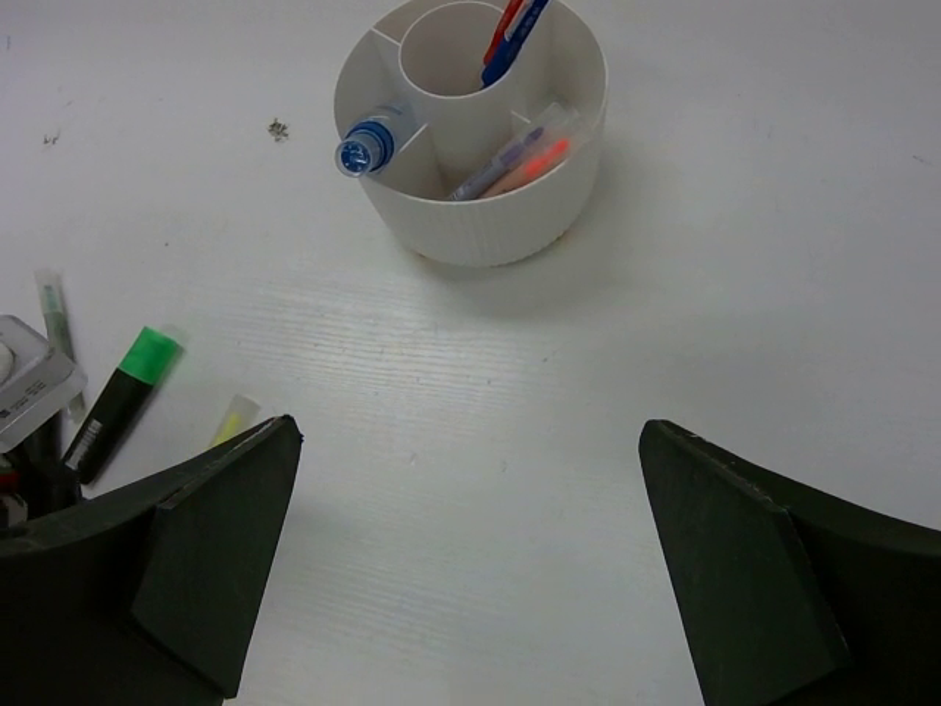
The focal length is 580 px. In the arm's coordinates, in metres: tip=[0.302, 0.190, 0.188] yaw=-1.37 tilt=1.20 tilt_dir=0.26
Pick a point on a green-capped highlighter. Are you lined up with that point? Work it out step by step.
Green-capped highlighter: pixel (109, 422)
Going straight down, the gripper lands at: (517, 498)
Error right in the picture ~ -0.256 m
Error up in the picture ~ 0.047 m
Picture right, in the arm's axes = (cos(yaw), sin(yaw)) = (cos(-1.37), sin(-1.37)) = (0.199, -0.980)
Picture up, in the arm's axes = (-sin(yaw), cos(yaw)) = (0.980, 0.199)
Move = error right * picture right + error up * picture up = -0.256 * (0.199, -0.980) + 0.047 * (0.980, 0.199) = (-0.005, 0.260) m
Target = tip + move = (0.302, 0.190) + (-0.005, 0.260) = (0.297, 0.450) m
Distance to move = sqrt((-0.005)**2 + 0.260**2) = 0.260 m
Lined up (within 0.02 m)? 0.260 >= 0.02, so no
